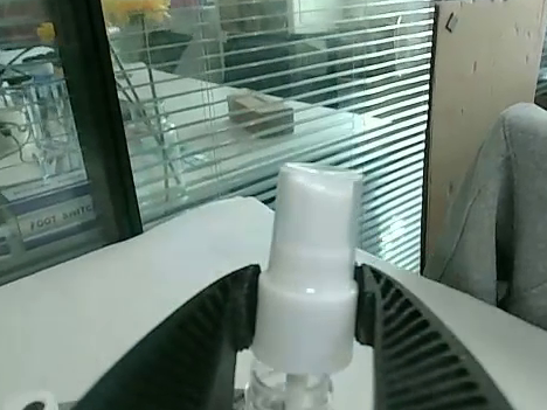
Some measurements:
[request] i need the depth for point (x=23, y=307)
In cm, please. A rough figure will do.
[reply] Around 60 cm.
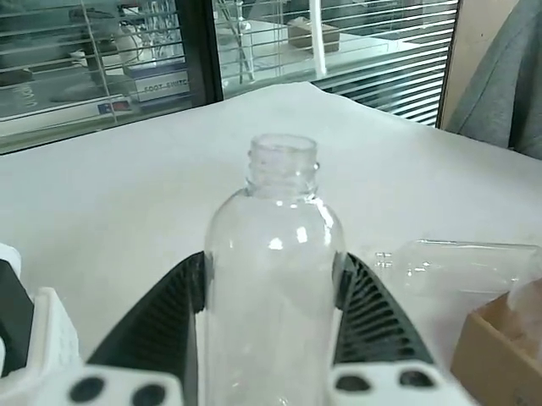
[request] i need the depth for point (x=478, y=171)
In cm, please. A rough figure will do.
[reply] Around 44 cm.
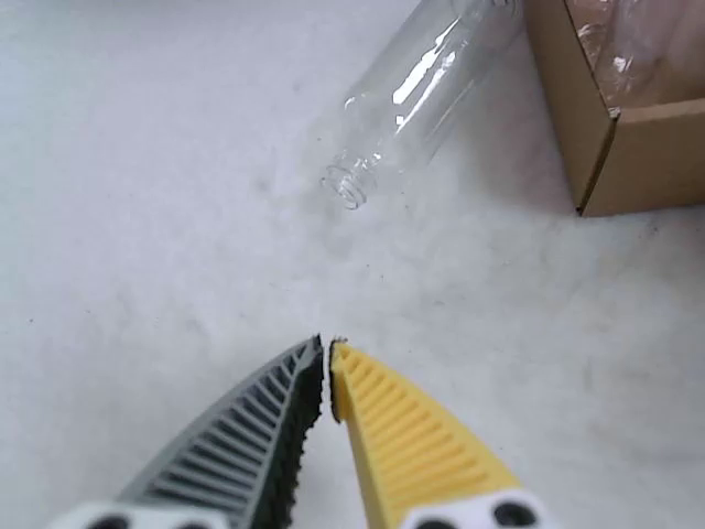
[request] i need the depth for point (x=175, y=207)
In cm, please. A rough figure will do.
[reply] Around 24 cm.
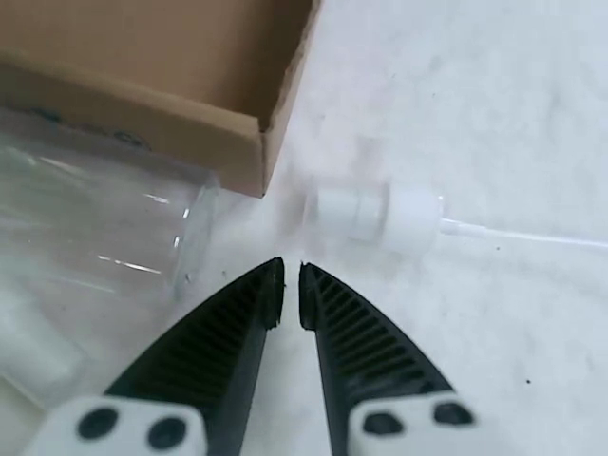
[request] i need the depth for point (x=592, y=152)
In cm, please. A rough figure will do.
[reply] Around 18 cm.
